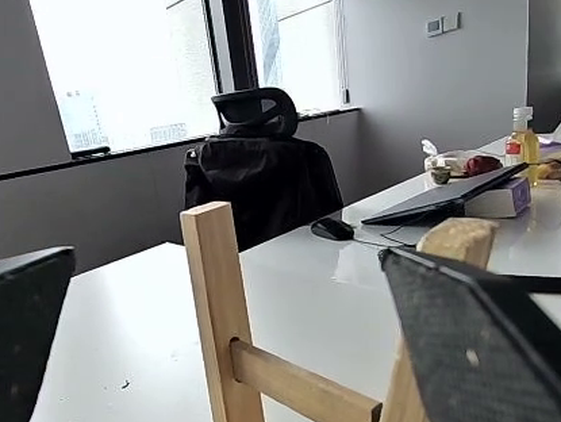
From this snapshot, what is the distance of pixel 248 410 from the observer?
0.252m

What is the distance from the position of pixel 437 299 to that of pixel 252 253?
792 millimetres

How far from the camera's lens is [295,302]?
628 mm

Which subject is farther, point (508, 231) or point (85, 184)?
point (85, 184)

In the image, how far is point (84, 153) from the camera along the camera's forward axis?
1.575 m

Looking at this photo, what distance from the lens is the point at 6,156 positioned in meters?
1.272

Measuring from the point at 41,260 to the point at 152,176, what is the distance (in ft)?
5.349

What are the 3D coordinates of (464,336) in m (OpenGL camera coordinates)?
(0.031, -0.022, -0.073)

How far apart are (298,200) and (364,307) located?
477mm

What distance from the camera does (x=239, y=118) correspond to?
1.166 meters

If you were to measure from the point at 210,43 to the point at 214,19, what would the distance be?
114 millimetres

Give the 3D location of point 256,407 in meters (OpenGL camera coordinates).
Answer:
(-0.016, -0.127, -0.258)

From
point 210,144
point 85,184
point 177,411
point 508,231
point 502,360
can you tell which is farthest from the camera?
point 85,184

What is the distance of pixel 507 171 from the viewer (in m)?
0.981

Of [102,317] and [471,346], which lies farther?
[102,317]

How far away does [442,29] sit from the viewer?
2.241 meters

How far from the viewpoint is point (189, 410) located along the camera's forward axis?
0.418 metres

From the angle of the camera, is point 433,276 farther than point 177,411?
No

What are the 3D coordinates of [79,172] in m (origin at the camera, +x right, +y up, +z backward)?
(-0.725, 0.140, -1.425)

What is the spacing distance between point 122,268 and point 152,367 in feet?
1.370

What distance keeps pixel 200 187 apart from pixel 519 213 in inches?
31.33

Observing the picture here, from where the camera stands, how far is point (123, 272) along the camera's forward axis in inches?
32.92

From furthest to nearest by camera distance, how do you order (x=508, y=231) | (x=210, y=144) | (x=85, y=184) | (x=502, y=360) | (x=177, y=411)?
(x=85, y=184) → (x=210, y=144) → (x=508, y=231) → (x=177, y=411) → (x=502, y=360)
